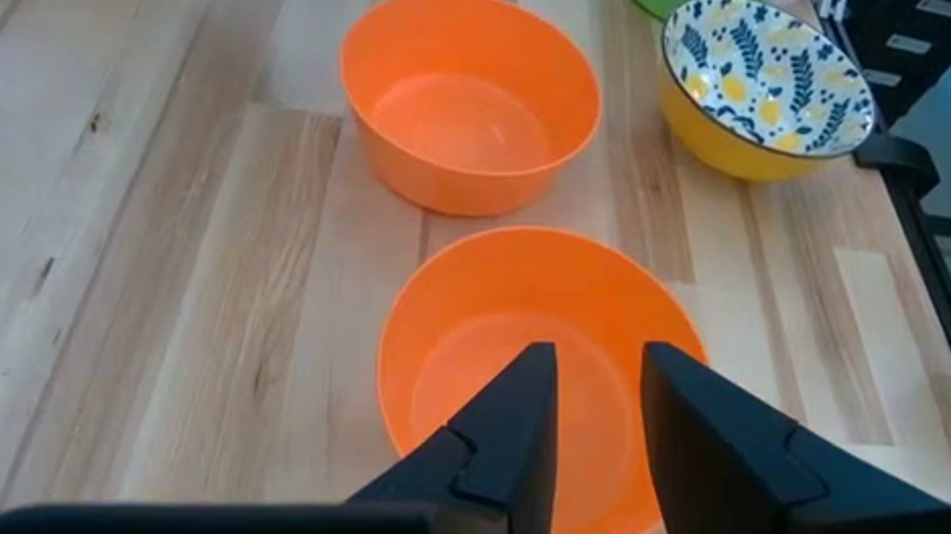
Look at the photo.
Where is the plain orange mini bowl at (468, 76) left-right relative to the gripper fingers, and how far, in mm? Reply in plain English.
The lateral move that lines the hand up with the plain orange mini bowl at (468, 76) is 51mm left.
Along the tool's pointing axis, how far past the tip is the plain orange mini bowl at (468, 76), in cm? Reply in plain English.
Looking down the gripper's axis, the fingertips are behind the plain orange mini bowl at (468, 76) by 26.7cm.
